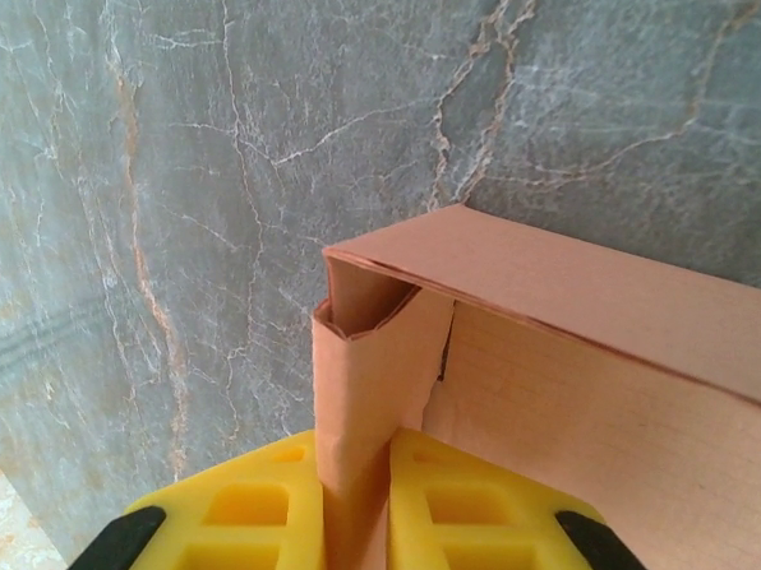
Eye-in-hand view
Prompt: displacement to the paper box near (589, 383), fingertip origin, gripper axes
Roughly is fine.
Response: 4 cm to the right, 2 cm up, 0 cm back

